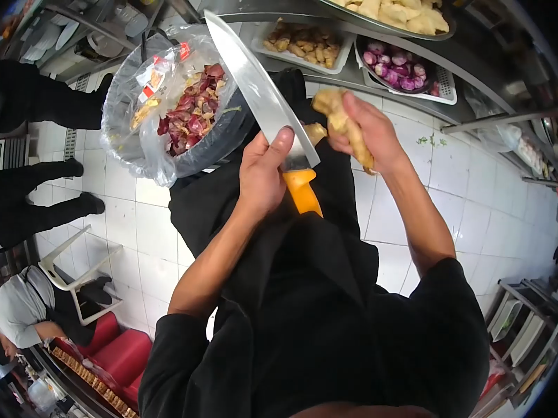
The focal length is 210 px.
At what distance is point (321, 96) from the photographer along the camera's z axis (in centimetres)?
22.3

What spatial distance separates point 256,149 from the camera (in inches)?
10.02

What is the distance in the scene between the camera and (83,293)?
81.2 cm

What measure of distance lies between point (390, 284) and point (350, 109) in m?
0.999

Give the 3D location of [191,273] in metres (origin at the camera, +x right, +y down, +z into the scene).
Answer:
(-0.136, 0.102, 0.305)

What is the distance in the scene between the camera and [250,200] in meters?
0.257

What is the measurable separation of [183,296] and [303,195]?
0.800 ft

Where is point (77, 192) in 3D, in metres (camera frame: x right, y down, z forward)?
(-1.322, -0.116, 0.936)

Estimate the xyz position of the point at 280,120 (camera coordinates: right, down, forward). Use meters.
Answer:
(0.003, -0.106, 0.242)

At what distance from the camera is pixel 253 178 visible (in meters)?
0.244

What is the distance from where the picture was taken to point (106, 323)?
2.775 ft

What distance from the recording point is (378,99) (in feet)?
2.611

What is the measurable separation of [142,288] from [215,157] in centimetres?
112.9

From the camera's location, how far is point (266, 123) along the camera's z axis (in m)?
0.244

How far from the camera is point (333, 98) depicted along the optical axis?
8.89 inches

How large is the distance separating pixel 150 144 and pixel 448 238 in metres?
0.603

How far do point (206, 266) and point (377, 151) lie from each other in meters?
0.286
